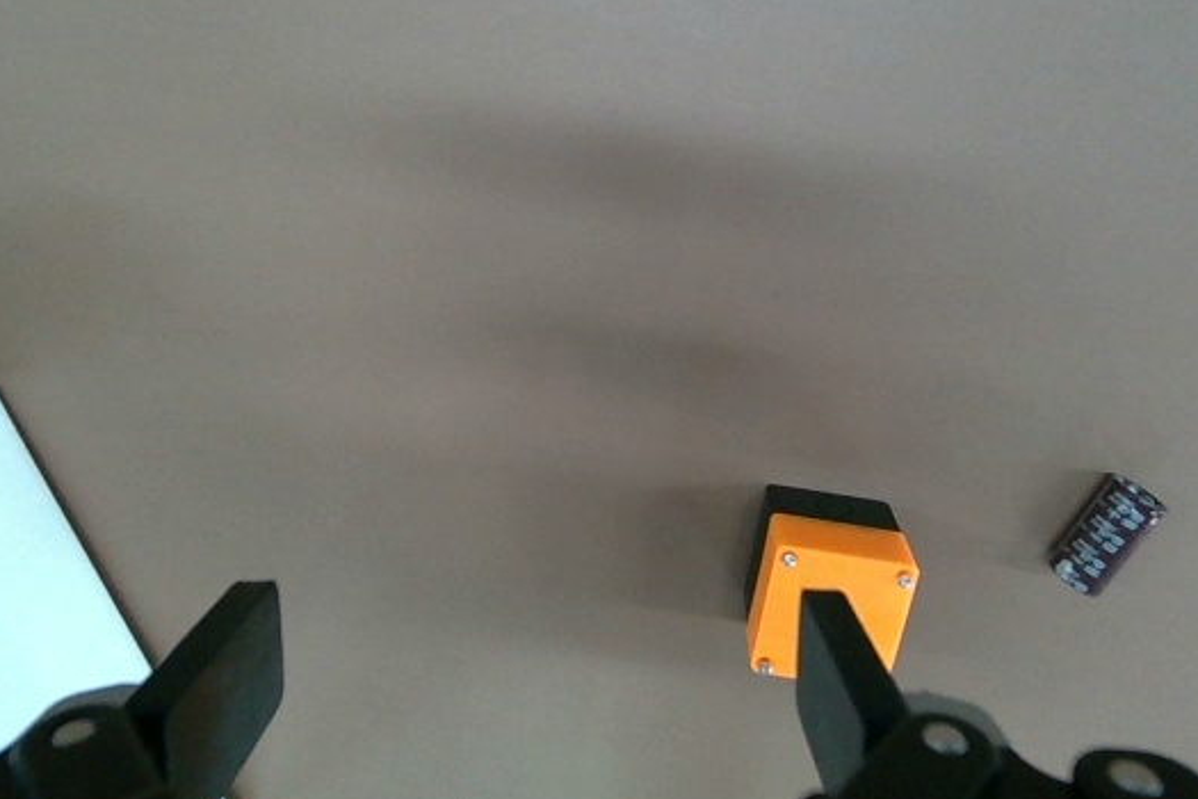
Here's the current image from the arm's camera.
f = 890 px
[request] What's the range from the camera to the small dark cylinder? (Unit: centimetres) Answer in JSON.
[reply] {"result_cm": 46.4}
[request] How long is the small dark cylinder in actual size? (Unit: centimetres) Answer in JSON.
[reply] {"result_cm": 6.5}
